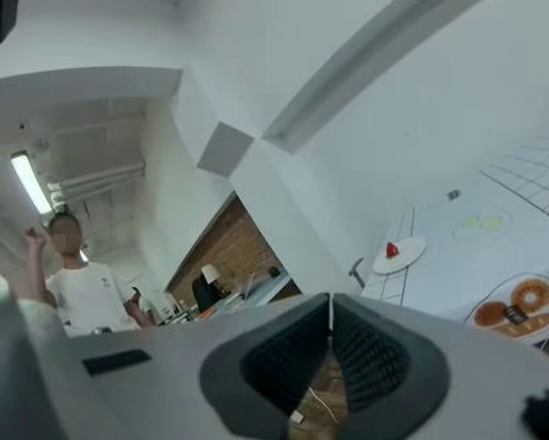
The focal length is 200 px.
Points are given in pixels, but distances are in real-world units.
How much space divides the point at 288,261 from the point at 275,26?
1184mm

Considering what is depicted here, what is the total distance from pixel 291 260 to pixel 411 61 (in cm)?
109.9

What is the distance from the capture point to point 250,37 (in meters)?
0.820

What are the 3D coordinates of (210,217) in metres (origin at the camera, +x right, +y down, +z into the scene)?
(-0.512, -0.015, 1.672)

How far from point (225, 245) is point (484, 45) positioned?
2.070 m

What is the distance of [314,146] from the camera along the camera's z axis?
97.7 centimetres

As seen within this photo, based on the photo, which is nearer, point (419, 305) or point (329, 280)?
point (419, 305)

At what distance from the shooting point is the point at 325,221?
3.261 ft

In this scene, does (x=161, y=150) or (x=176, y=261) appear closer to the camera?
(x=161, y=150)

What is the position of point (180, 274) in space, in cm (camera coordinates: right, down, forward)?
(-126.8, 73.0, 277.9)

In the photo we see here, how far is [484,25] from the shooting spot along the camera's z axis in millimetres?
272

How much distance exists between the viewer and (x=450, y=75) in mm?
453

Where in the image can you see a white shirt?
(80, 286)

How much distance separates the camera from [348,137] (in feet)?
2.753

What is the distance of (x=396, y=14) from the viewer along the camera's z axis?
0.440 meters

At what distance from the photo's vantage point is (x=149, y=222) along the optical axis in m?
2.810

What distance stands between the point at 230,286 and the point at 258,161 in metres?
1.389

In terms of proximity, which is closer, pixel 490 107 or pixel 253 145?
pixel 490 107
